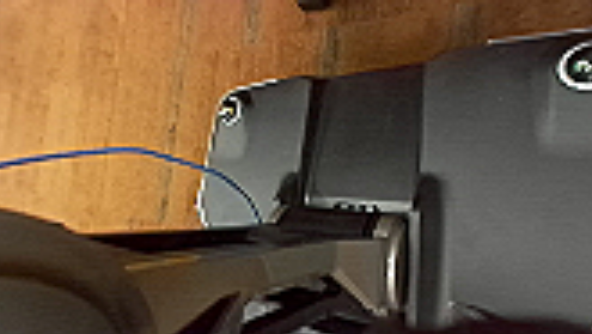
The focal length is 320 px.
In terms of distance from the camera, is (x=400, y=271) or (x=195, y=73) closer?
(x=400, y=271)

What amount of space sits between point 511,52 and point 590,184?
178 mm

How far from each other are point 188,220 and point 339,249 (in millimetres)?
896

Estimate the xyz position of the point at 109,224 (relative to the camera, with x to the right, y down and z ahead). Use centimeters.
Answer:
(-75.6, 23.4, 131.6)

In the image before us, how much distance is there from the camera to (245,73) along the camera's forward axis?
1.023m

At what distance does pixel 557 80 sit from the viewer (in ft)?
1.215

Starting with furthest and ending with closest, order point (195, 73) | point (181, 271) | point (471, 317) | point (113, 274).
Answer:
point (195, 73), point (471, 317), point (181, 271), point (113, 274)

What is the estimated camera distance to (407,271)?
14.93 inches

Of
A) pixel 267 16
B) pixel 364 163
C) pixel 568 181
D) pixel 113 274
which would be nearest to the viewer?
pixel 113 274

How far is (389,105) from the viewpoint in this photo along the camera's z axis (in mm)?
511

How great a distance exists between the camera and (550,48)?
38.1 centimetres

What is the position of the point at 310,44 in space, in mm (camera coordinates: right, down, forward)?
(40, -336, 894)

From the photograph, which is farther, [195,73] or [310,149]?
[195,73]

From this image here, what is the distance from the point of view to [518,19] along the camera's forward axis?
0.649 metres

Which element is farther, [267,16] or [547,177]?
[267,16]

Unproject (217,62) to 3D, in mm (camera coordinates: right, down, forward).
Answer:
(-269, -356, 1110)

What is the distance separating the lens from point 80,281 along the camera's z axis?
0.122 meters

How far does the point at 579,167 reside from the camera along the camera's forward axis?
13.77 inches

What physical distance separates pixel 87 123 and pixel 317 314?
5.535 feet

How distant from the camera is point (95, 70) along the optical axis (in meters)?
1.613

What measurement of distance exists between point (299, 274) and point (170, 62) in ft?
4.026

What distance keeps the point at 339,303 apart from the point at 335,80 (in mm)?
416

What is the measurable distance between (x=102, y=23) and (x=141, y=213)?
1060mm
